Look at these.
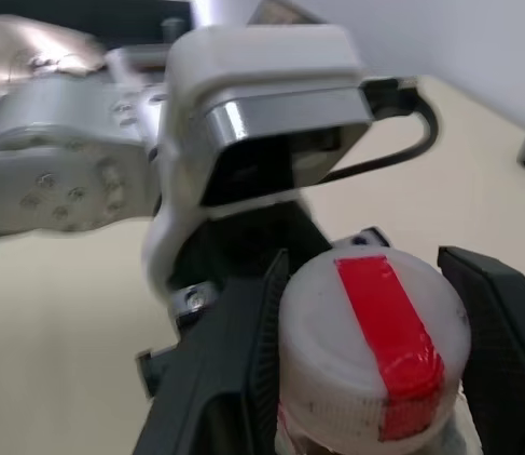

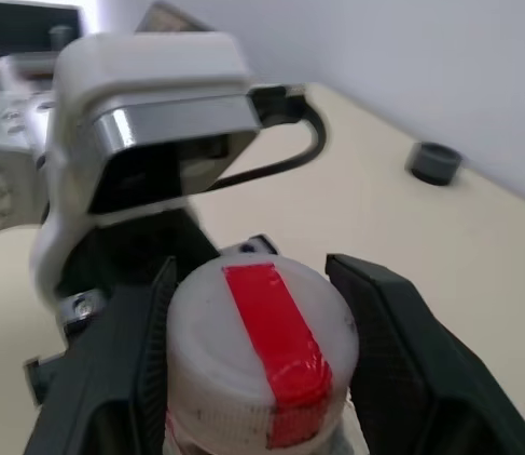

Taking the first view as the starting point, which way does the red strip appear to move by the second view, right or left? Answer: left
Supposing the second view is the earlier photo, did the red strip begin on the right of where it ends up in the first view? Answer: no
